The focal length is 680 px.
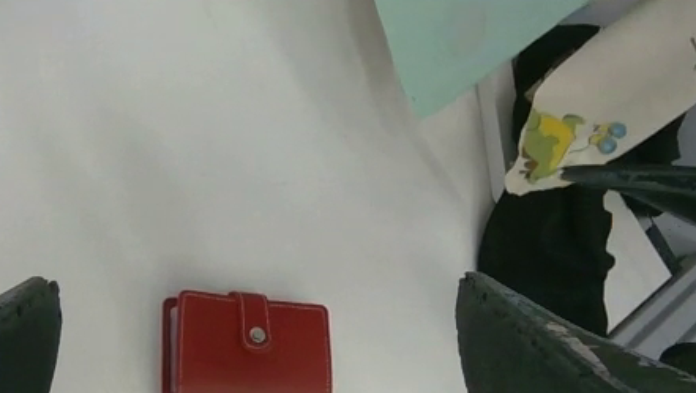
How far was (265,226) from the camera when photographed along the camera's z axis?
18.93 inches

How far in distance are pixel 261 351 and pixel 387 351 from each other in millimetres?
116

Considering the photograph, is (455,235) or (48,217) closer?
(48,217)

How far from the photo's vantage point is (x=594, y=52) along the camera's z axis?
0.397 meters

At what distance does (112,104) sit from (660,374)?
0.420 meters

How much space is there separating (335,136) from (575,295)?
237 millimetres

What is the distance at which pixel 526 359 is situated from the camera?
0.112m

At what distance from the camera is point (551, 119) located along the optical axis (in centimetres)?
41.5

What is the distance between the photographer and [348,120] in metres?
0.558

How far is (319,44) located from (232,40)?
81 millimetres

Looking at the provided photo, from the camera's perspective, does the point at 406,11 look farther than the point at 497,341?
Yes

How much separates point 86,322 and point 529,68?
450mm

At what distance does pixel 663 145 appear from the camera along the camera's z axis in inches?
26.77

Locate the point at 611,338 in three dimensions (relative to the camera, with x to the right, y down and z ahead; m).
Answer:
(0.227, 0.124, 0.623)

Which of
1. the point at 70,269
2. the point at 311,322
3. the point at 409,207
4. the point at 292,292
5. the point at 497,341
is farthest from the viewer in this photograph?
the point at 409,207

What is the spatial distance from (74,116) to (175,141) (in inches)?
2.77

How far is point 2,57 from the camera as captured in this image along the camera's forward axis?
423mm

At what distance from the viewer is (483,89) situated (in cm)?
65.1

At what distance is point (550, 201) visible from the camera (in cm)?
58.5

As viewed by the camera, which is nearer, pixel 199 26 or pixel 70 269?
pixel 70 269

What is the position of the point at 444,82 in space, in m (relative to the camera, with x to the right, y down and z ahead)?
(0.064, -0.077, 0.478)

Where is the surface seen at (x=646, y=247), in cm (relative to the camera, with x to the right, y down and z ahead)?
(28.5, 4.9, 69.6)

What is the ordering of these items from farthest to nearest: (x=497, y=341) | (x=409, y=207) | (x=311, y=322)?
(x=409, y=207) > (x=311, y=322) > (x=497, y=341)
